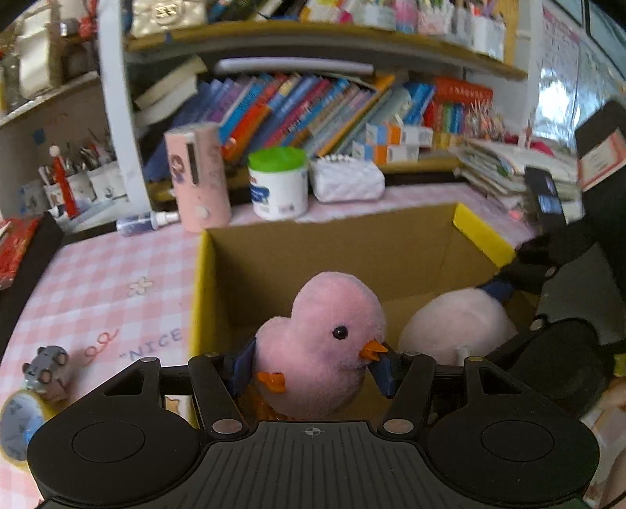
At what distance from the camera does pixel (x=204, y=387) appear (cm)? 7.7
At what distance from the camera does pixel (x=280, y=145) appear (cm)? 54.9
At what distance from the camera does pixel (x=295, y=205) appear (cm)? 44.8
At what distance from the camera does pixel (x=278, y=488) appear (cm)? 4.2
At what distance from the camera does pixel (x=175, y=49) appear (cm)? 37.0
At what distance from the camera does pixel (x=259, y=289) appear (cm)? 26.0
